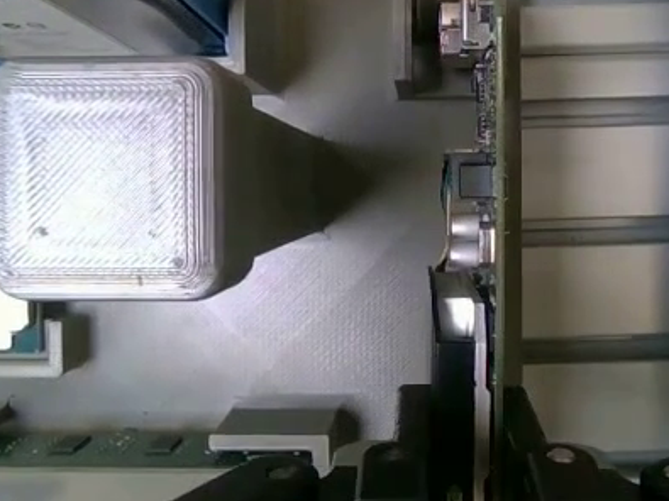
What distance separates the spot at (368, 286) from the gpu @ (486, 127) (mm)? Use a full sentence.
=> Taking depth into account, the spot at (368, 286) and the gpu @ (486, 127) are 82 mm apart.
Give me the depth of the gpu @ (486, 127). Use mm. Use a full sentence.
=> The image puts the gpu @ (486, 127) at a depth of 149 mm.
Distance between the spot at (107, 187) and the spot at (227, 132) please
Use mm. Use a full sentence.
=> The Euclidean distance from the spot at (107, 187) to the spot at (227, 132) measures 15 mm.
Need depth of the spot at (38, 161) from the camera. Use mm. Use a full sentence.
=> The range from the camera to the spot at (38, 161) is 81 mm.
